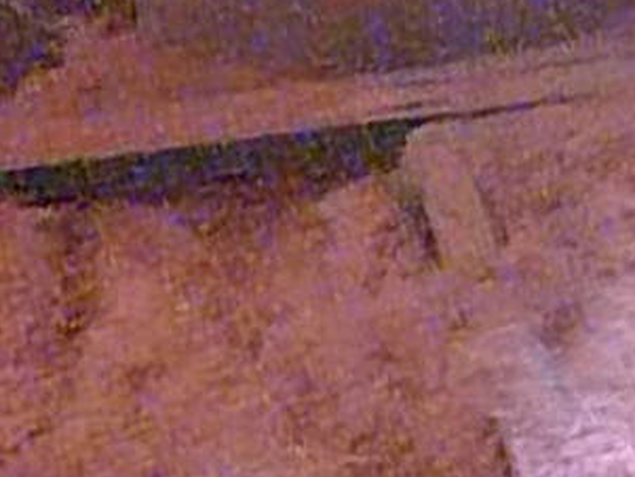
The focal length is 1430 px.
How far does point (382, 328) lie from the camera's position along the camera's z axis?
122.3 cm

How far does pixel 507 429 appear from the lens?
108.7 cm

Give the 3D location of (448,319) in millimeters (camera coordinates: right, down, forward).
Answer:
(110, 68, 1199)

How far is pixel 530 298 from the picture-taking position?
120.7cm

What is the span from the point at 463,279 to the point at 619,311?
138mm

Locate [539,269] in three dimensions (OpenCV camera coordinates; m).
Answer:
(0.194, 0.027, 1.242)

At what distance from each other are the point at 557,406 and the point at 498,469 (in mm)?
76

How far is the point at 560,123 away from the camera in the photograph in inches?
55.21

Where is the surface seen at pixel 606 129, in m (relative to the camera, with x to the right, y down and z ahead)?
(0.285, -0.107, 1.388)

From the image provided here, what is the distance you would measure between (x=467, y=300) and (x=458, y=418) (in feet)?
0.448

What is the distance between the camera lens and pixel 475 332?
1177 mm

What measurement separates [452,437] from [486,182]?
0.327 m

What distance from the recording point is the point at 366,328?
4.053 ft

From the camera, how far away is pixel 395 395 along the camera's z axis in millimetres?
1156

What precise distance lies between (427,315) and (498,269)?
86 mm

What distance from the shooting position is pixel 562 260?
125.2cm

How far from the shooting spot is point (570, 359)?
1.141 m

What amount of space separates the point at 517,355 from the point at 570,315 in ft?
0.251
